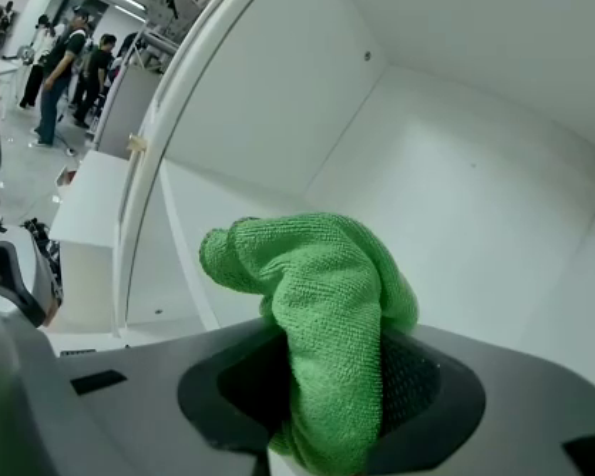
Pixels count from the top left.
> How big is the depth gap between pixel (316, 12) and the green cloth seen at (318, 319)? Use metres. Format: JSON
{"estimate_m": 0.101}
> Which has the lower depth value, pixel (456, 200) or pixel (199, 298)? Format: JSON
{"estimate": "pixel (199, 298)"}
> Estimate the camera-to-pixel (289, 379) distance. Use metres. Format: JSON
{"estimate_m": 0.093}
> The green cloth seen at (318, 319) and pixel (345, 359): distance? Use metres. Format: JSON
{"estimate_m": 0.019}
